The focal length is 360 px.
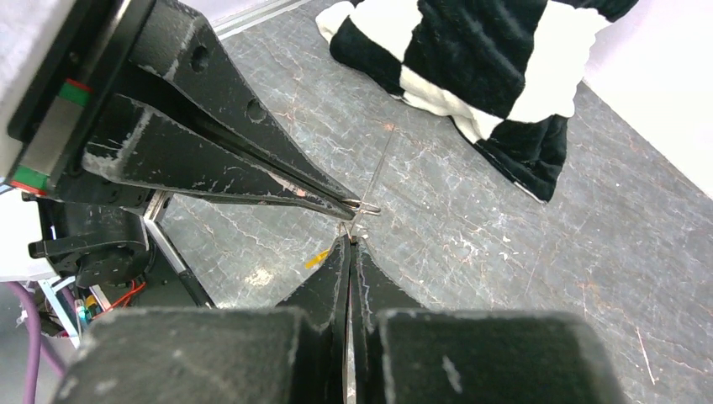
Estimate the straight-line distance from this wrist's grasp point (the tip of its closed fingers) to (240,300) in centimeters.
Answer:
31.4

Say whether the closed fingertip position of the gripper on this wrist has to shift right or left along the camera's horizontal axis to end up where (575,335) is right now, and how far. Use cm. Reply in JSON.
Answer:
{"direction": "right", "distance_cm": 2.1}

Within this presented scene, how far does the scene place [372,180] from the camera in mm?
504

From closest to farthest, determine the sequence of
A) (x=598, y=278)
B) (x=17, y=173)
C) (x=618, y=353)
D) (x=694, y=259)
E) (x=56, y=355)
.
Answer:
(x=17, y=173) → (x=56, y=355) → (x=618, y=353) → (x=598, y=278) → (x=694, y=259)

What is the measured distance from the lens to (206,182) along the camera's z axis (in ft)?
0.402

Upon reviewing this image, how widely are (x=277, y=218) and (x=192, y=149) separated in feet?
1.164

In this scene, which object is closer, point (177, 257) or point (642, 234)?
point (177, 257)

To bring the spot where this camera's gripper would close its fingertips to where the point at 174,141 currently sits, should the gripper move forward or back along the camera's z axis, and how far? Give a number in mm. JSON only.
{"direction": "back", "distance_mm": 45}

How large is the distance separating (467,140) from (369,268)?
49.0cm

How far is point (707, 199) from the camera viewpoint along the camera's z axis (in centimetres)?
59.4

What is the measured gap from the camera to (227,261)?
0.433 meters

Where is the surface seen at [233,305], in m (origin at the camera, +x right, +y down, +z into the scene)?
(-0.140, 0.117, 0.417)

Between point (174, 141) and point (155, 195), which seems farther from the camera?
point (155, 195)

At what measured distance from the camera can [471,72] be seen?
0.451 metres

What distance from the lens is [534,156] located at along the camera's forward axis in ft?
1.756

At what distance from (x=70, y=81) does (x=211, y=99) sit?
0.114 ft

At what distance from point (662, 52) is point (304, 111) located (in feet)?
1.868

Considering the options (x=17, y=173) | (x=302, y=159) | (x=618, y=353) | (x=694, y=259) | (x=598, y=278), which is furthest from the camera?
(x=694, y=259)

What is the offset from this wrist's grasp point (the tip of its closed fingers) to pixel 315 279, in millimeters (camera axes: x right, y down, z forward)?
(-9, 4, -51)

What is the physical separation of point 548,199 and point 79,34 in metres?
0.561

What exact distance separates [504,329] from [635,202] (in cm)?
68.4

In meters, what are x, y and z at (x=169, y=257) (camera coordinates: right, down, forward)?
(-0.216, 0.064, 0.422)

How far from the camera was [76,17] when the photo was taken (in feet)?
0.280

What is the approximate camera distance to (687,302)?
516 millimetres

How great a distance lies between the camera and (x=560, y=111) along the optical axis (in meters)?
0.510

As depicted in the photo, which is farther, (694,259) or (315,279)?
(694,259)

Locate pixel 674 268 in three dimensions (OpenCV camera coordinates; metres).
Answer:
(0.474, 0.096, 0.534)
